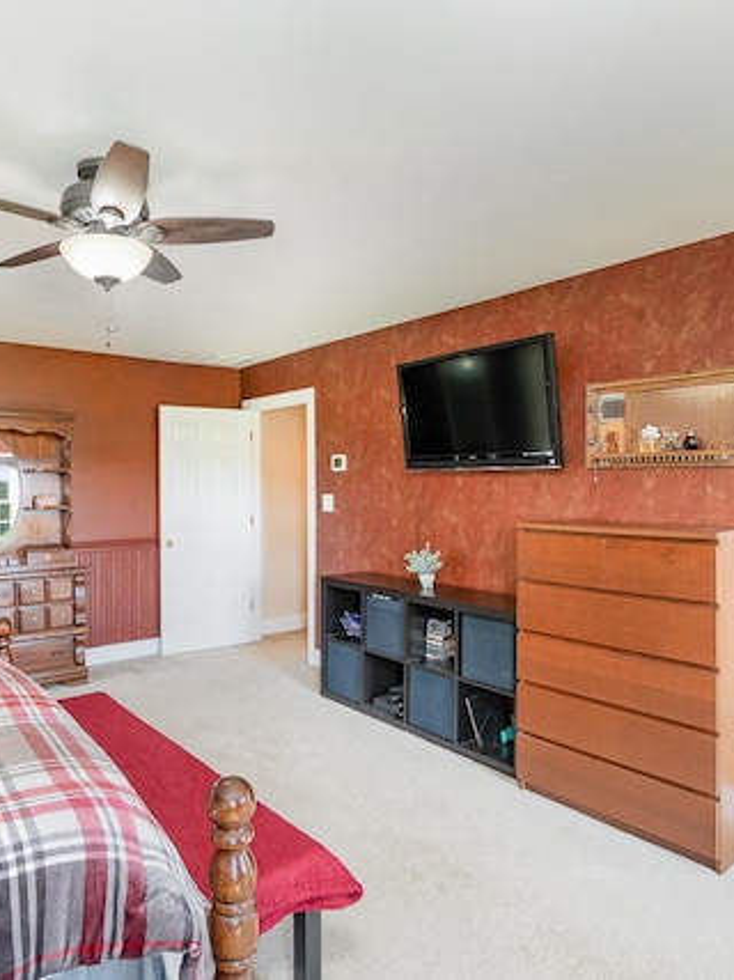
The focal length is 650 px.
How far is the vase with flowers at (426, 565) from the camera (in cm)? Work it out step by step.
Endpoints: (407, 552), (434, 593)
Physical size ≈ 28.9 cm
Size in pixels = √((434 - 407)² + (593 - 552)²) = 49 px
Depth = focal length × physical size / size in pixels = 650 × 28.9 / 49 = 383.4 cm
